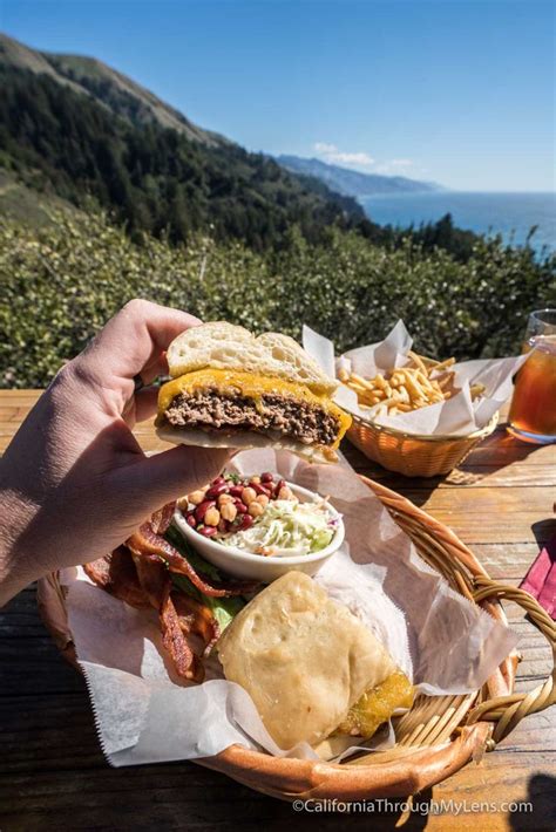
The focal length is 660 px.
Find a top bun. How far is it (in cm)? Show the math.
Pixel: (245, 355)
Endpoints: (171, 342), (337, 383)
Size in pixels = sqrt((337 - 171)**2 + (383 - 342)**2) = 171 px
Real size ~ 9.9 cm
Depth = focal length * real size / size in pixels = 660 * 9.9 / 171 = 38.2 cm
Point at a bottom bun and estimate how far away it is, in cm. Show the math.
Pixel: (245, 443)
Endpoints: (156, 431), (337, 457)
Size in pixels = sqrt((337 - 156)**2 + (457 - 431)**2) = 183 px
Real size ~ 9.5 cm
Depth = focal length * real size / size in pixels = 660 * 9.5 / 183 = 34.3 cm
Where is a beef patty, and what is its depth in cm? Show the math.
Pixel: (253, 416)
Endpoints: (169, 407), (338, 425)
Size in pixels = sqrt((338 - 169)**2 + (425 - 407)**2) = 170 px
Real size ~ 9.2 cm
Depth = focal length * real size / size in pixels = 660 * 9.2 / 170 = 35.7 cm
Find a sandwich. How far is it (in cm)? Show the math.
Pixel: (248, 394)
Endpoints: (170, 373), (348, 420)
Size in pixels = sqrt((348 - 170)**2 + (420 - 373)**2) = 184 px
Real size ~ 10.3 cm
Depth = focal length * real size / size in pixels = 660 * 10.3 / 184 = 36.9 cm
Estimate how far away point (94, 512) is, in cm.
30.4
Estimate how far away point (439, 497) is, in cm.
48.9
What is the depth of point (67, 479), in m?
0.299
